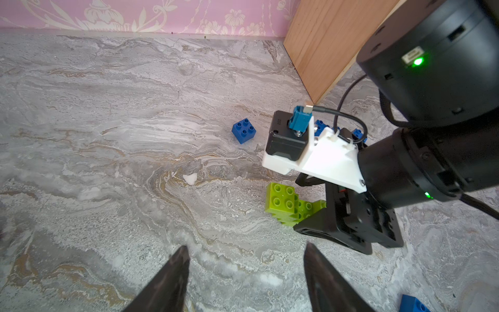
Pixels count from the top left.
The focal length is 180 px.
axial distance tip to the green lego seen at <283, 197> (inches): 4.3
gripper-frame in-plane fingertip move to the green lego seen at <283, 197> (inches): 1.8 right, 2.2 down
